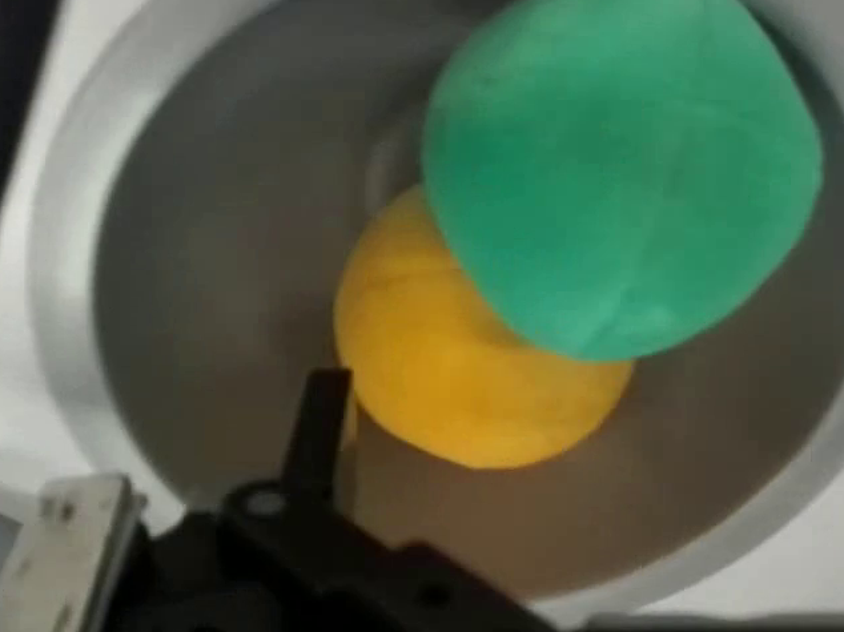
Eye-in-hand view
- If the green plushie were shoved to the left across the picture, would it head toward the edge or the middle?
1: the middle
2: the edge
- 1
- If you traced a finger across the picture starting from its right side, would it hit the green plushie after the yellow ball?
1: no
2: yes
- 1
- Suppose the picture is drawn on a screen starting at its bottom row. Which shows up first, the green plushie or the yellow ball?
1: the green plushie
2: the yellow ball
- 2
